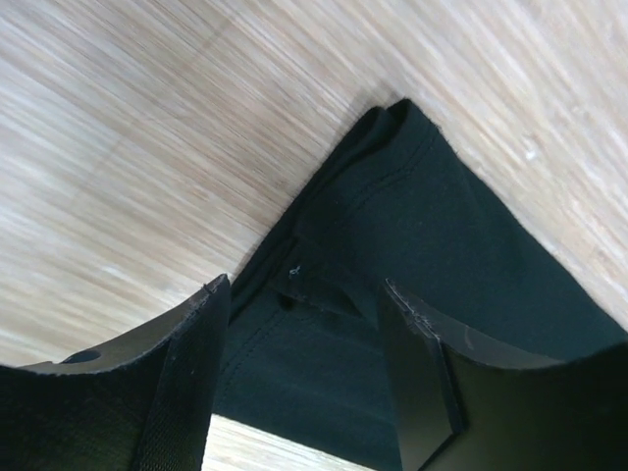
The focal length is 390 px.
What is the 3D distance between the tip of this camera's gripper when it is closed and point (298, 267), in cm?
3.6

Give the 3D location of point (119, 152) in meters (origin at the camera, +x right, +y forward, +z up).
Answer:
(-0.078, 0.153, 0.034)

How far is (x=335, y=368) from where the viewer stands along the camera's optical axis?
0.695 ft

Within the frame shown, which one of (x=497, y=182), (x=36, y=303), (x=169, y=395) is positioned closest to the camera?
(x=169, y=395)

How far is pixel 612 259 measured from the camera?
0.245m

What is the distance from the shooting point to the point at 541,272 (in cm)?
23.0

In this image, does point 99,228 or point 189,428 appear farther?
point 99,228

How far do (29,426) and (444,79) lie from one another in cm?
18.8

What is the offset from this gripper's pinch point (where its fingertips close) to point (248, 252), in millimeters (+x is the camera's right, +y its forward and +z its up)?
(-28, 32, 11)

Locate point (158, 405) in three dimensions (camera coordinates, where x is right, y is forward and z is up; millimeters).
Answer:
(-31, 77, -34)

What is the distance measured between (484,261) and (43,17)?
0.737 feet

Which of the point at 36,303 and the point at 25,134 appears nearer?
the point at 25,134

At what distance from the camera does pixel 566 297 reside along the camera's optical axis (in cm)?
24.4

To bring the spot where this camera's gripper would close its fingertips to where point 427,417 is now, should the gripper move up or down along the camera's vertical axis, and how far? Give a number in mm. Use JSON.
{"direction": "down", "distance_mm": 24}

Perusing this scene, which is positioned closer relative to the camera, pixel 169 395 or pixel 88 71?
pixel 169 395

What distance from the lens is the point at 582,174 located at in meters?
0.216

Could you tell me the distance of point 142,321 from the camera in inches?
7.04

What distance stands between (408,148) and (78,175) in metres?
0.140

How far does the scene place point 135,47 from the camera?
0.143 metres

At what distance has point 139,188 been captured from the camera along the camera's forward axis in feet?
0.523

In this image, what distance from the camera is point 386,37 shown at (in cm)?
16.5

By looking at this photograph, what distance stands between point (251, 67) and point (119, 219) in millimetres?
84

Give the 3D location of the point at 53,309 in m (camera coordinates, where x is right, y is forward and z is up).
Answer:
(-0.114, 0.166, -0.031)

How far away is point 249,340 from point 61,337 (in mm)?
84

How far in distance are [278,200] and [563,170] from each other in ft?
0.525

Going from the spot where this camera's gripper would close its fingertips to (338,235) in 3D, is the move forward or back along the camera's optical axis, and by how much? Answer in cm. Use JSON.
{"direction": "forward", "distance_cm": 3.7}

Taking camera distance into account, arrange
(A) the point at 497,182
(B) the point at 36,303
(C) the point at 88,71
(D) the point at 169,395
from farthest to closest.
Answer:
(A) the point at 497,182
(B) the point at 36,303
(C) the point at 88,71
(D) the point at 169,395
